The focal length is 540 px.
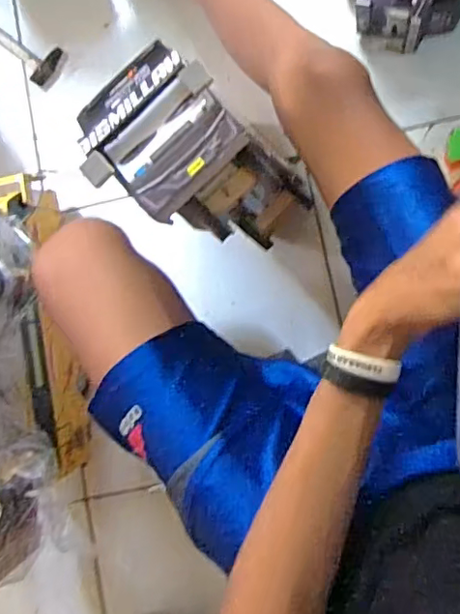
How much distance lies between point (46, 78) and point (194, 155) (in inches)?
20.68

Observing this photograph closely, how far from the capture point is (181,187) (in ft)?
1.378

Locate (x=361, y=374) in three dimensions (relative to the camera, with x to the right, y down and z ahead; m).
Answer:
(0.092, 0.040, 0.388)

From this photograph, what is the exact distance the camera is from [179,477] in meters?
0.510

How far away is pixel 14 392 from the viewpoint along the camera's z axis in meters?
0.658

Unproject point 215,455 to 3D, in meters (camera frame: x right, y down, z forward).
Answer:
(-0.007, 0.112, 0.512)

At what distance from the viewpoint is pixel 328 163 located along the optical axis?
1.631 ft

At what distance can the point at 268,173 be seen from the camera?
469 mm

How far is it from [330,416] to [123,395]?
20.0 cm

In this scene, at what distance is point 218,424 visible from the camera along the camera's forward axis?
1.686 ft

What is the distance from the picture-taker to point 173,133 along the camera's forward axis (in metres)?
0.424

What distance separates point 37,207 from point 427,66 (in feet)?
1.850

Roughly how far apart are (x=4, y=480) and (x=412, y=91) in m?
0.649

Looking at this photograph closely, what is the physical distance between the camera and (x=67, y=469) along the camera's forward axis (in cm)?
75.1

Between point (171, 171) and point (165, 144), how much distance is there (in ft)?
0.079

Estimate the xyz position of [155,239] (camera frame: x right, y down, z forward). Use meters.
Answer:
(-0.107, -0.111, 0.827)

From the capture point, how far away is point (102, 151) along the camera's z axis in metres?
0.431
